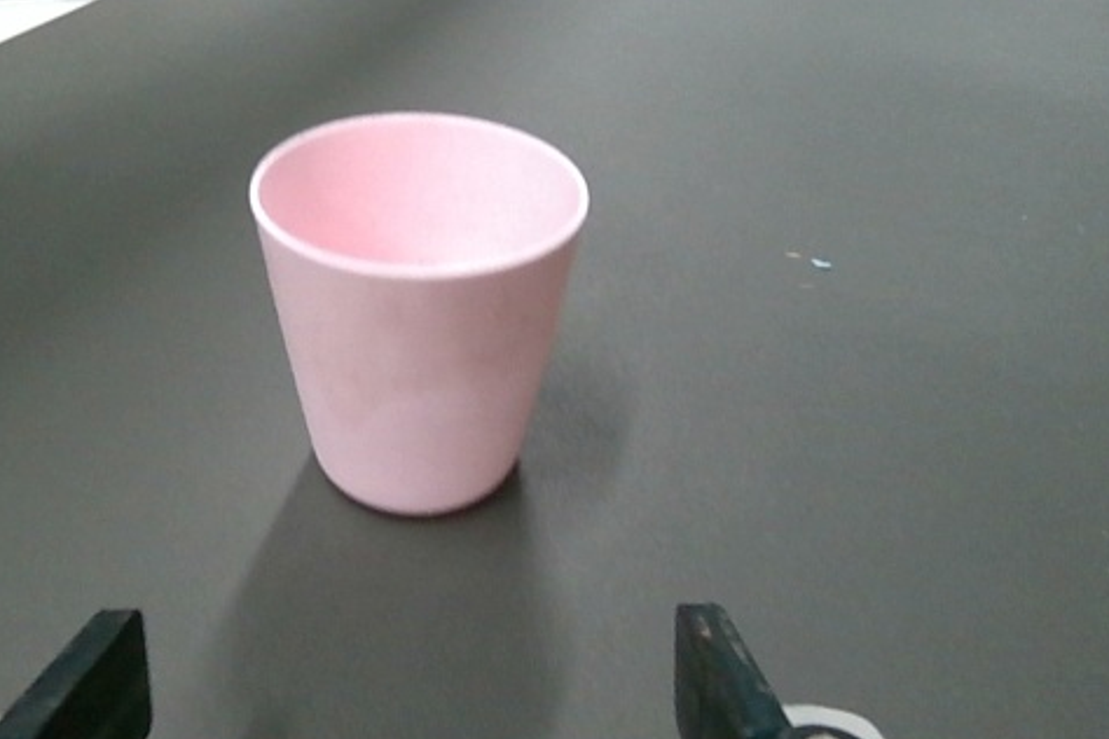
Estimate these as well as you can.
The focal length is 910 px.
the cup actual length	10.2 cm
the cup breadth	6.6 cm
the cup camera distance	18.3 cm
